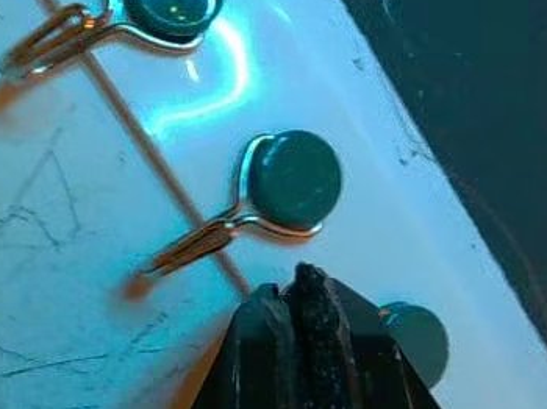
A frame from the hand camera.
### Next: the surface at (x=535, y=284) or the hook at pixel (x=283, y=188), which is closer to the camera?
The hook at pixel (x=283, y=188).

### How far is the surface at (x=469, y=64) away from the hook at pixel (x=283, y=188)? Use metres.
0.061 metres.

### For this image, determine the depth of the surface at (x=397, y=21). Use metres.
0.142 metres.

### is the surface at (x=125, y=53) closer than 0.2 metres to the camera
Answer yes or no.
Yes.

### What's the distance from my viewpoint to the surface at (x=243, y=273)? Use metres.
0.119 metres.

